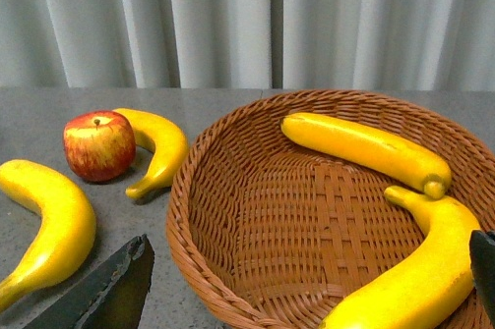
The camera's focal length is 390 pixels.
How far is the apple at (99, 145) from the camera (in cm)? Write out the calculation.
True span ~ 6.9 cm
Edge pixels: (93, 112), (106, 179)
Span in pixels = sqrt((106 - 93)**2 + (179 - 112)**2) = 68 px
Distance from the camera = focal length * true span / span in pixels = 390 * 6.9 / 68 = 39.6 cm
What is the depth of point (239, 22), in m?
0.610
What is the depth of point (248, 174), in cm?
38.7
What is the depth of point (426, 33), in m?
0.615
